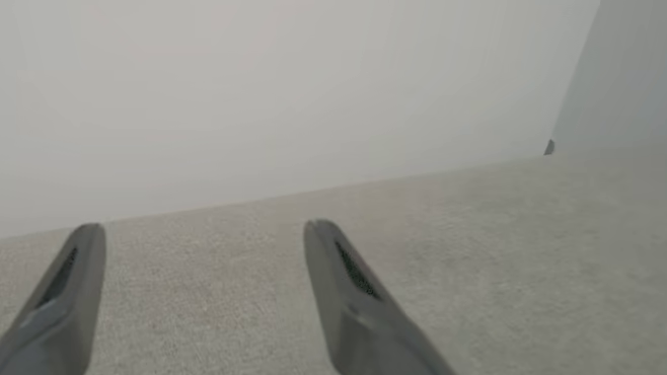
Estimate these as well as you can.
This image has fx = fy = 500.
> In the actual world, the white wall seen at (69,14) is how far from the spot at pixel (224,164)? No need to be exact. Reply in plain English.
Roughly 8 in in a straight line.
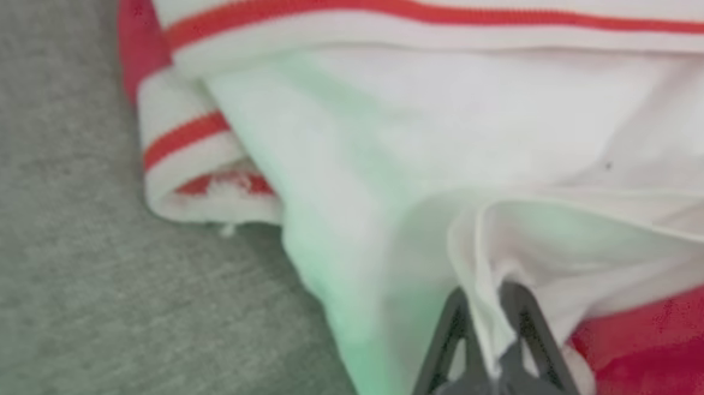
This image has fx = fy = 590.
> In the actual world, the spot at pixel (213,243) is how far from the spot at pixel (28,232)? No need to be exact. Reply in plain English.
Roughly 1 in in a straight line.
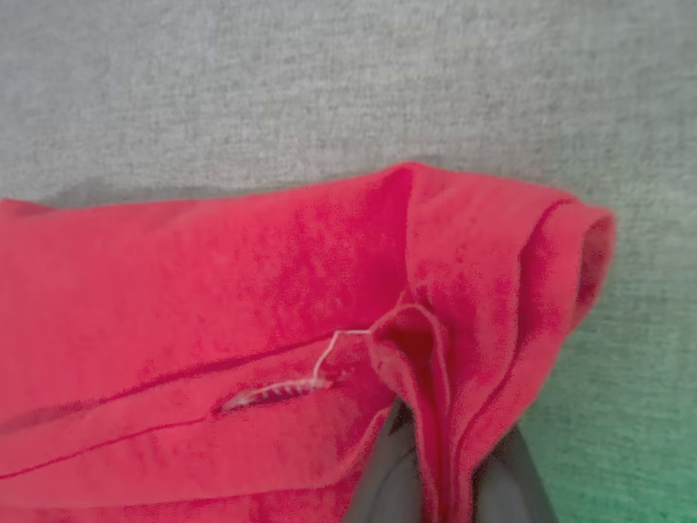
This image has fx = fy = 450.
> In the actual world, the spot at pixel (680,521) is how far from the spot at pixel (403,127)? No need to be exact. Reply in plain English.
Roughly 4 in in a straight line.
